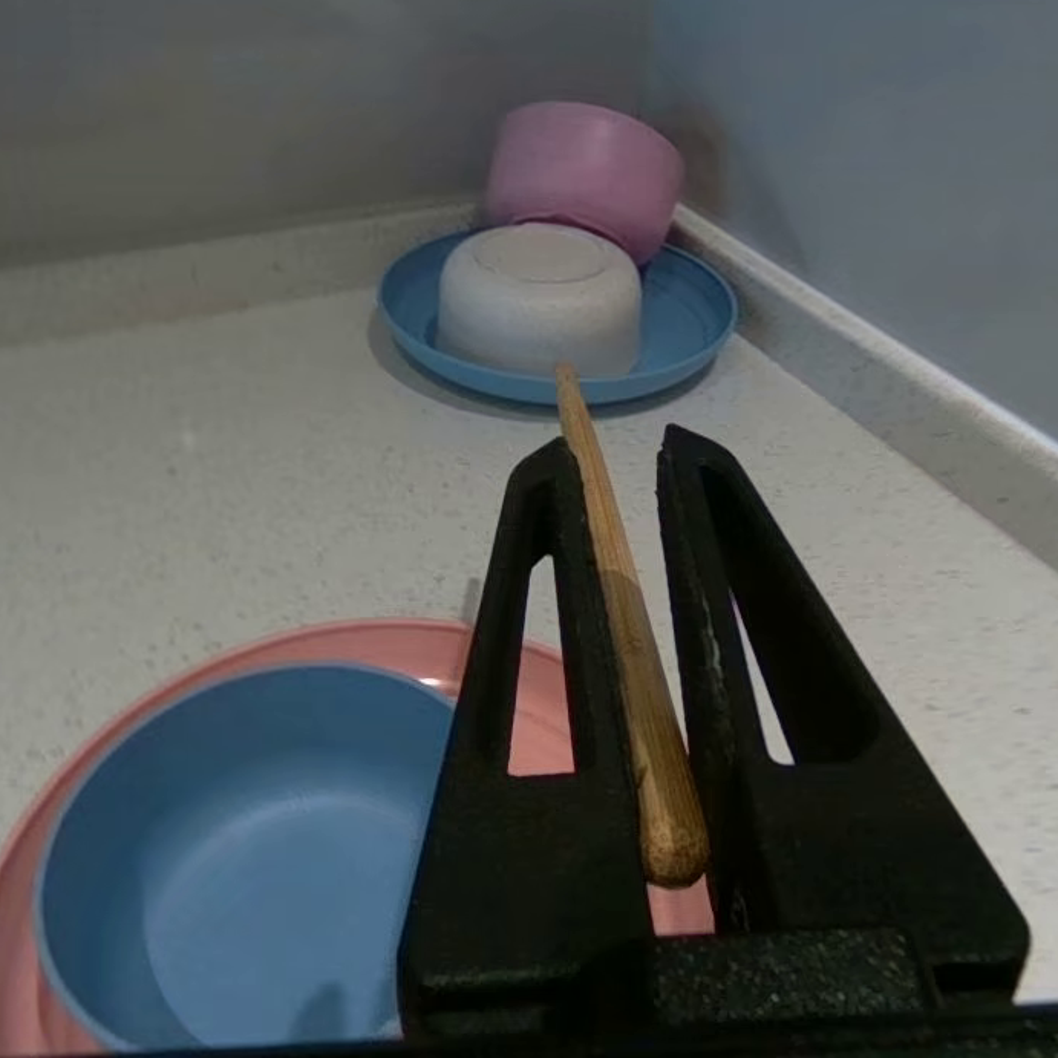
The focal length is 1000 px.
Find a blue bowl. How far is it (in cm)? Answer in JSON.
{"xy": [231, 849], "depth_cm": 28.5}
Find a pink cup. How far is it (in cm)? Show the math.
Position in the image: (587, 172)
Endpoints: (495, 150), (675, 200)
Size in pixels = sqrt((675 - 495)^2 + (200 - 150)^2) = 187 px
Physical size: about 10.3 cm
Distance = focal length * physical size / size in pixels = 1000 * 10.3 / 187 = 55.1 cm
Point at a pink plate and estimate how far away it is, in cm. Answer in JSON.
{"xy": [8, 1017], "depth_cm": 23.9}
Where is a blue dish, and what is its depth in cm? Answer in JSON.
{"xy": [688, 297], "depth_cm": 59.0}
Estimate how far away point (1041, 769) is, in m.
0.337
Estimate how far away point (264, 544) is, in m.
0.413
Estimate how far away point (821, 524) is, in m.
0.440
